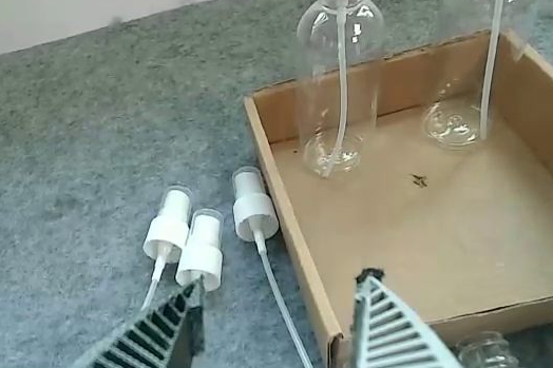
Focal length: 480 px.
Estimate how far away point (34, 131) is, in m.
0.355
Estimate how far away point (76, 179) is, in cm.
31.6
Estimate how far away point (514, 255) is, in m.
0.230
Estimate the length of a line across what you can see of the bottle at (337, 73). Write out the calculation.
Actual size ≈ 4.0 cm
Edges: (299, 73), (379, 73)
Apparent size = 379 − 299 = 80 px
